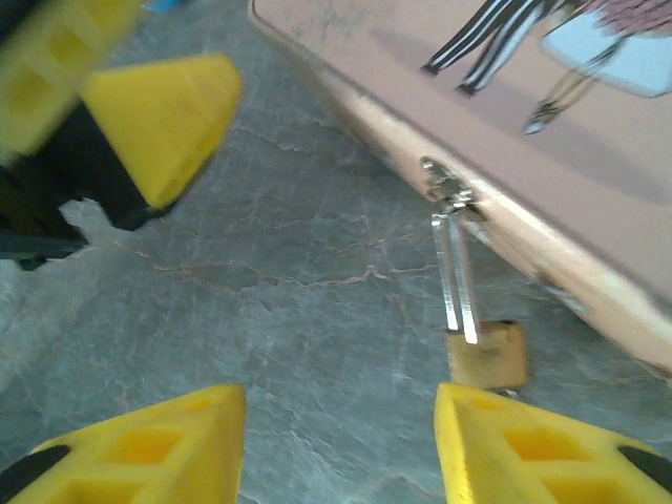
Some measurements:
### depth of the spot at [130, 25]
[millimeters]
About 89 millimeters.

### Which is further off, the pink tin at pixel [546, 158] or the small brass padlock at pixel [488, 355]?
The small brass padlock is deeper.

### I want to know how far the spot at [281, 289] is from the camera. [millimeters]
About 229 millimeters from the camera.

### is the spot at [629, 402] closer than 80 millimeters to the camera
Nope.

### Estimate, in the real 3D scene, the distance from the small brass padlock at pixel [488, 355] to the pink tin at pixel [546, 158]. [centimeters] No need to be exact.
It comes to 9 centimeters.

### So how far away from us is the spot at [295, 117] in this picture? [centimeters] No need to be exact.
Its depth is about 26 centimeters.

